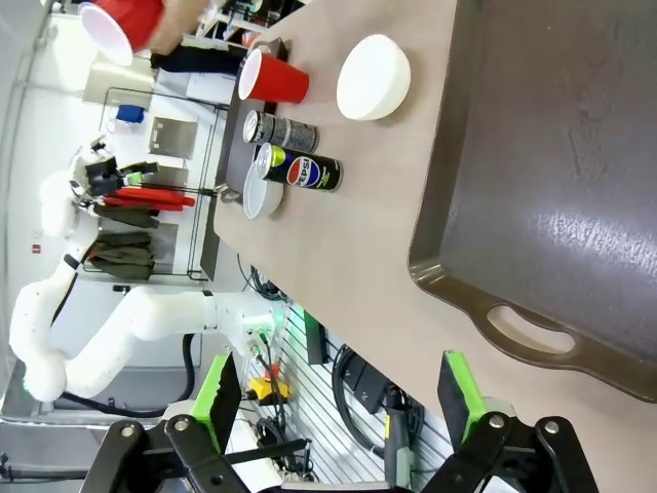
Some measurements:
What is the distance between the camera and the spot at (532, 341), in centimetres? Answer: approx. 27.3 cm
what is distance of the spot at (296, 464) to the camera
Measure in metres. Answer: approx. 0.836 m
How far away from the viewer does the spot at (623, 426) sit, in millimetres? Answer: approx. 195 mm
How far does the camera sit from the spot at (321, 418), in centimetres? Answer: approx. 78.6 cm
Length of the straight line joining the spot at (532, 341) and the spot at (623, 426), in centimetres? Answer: approx. 11.1 cm
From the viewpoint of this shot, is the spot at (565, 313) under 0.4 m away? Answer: yes
